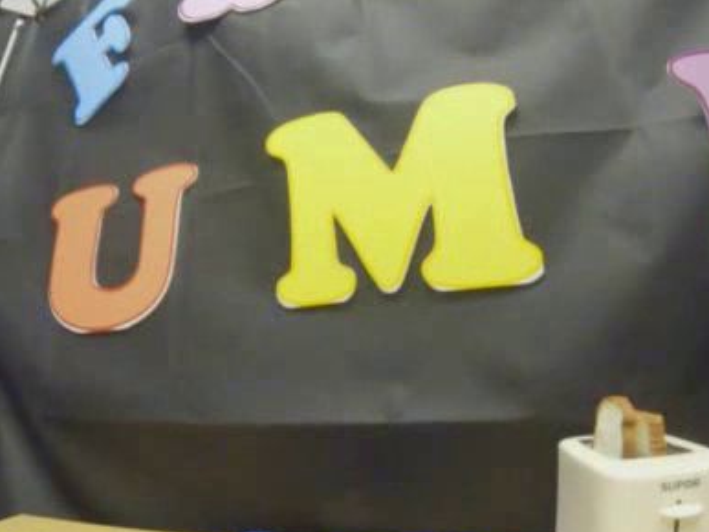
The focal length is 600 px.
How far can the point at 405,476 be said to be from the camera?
25.95 inches

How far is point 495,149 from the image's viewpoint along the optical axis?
0.714 m

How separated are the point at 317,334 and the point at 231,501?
28.8 cm

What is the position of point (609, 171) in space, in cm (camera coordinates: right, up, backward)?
(29.6, 13.7, -64.5)

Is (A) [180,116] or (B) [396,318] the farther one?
(A) [180,116]

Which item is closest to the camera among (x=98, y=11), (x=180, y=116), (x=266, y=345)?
(x=266, y=345)

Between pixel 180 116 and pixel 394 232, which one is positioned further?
pixel 180 116

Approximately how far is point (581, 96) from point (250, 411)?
2.074 ft

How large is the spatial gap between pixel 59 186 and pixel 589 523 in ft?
3.490

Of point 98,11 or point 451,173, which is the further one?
point 98,11

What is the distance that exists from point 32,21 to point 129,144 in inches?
31.14

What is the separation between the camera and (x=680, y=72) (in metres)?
0.611

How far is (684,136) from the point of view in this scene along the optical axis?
60.5 cm

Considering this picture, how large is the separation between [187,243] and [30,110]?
0.668m

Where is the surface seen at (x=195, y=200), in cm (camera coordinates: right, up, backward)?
(-24.0, 11.9, -88.1)

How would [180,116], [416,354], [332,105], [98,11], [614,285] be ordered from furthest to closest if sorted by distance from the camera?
[98,11] → [180,116] → [332,105] → [416,354] → [614,285]

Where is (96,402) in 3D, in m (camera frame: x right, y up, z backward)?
(-0.404, -0.229, -0.835)

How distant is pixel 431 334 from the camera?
686mm

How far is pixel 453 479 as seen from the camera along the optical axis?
0.640m

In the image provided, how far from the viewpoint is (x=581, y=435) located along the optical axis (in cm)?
59.3

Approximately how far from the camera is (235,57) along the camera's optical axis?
951mm

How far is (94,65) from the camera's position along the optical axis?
1.114 metres

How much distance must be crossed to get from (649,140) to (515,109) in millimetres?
175
